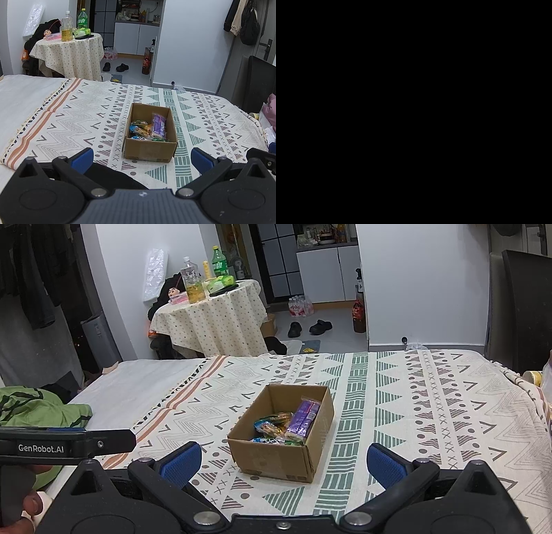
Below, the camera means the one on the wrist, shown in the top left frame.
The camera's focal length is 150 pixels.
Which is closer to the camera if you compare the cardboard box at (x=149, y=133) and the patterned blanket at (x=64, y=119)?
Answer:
The cardboard box
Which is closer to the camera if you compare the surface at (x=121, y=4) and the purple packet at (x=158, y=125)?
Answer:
The purple packet at (x=158, y=125)
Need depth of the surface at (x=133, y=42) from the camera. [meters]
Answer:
2.694m
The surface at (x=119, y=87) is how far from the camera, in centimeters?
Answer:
88.1cm
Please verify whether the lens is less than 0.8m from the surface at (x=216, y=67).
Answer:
No
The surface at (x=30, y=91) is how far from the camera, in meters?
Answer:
0.752m
